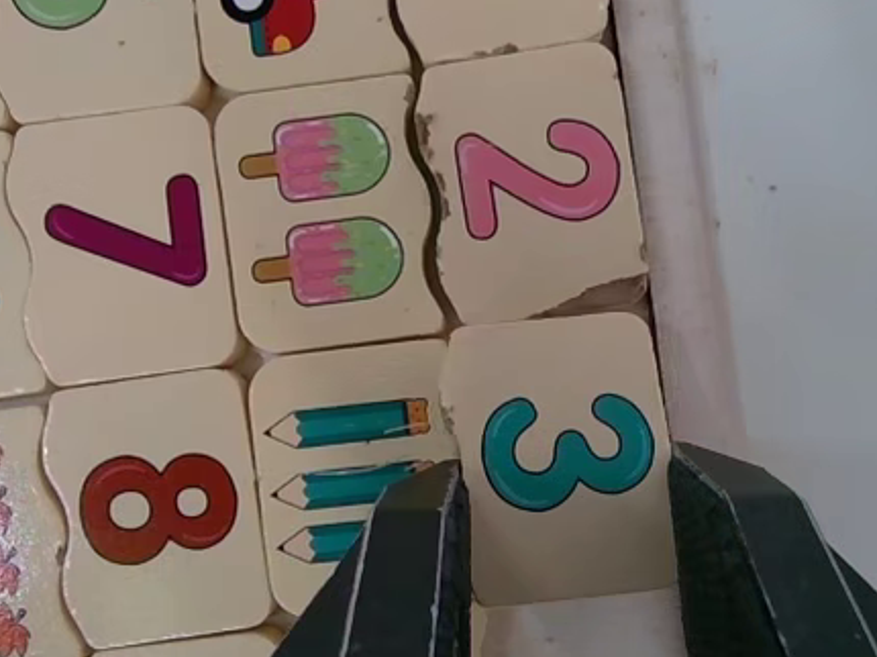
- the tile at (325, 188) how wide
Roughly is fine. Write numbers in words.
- twenty-seven millimetres
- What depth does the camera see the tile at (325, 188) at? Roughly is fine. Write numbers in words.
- one hundred seven millimetres
